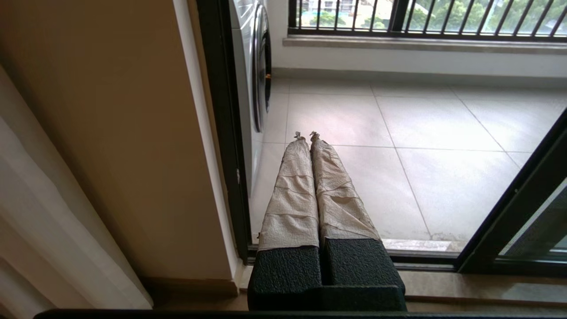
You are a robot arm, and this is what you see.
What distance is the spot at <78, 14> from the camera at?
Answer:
About 39.2 centimetres.
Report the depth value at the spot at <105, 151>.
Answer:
About 56.5 centimetres.
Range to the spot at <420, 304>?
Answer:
About 93.7 centimetres.
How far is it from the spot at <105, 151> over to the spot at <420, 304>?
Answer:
About 100.8 centimetres.
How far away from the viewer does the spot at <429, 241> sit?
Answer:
About 108.3 centimetres.
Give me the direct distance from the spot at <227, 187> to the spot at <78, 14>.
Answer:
About 47.0 centimetres.
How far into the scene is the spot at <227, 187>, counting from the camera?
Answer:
About 75.5 centimetres.
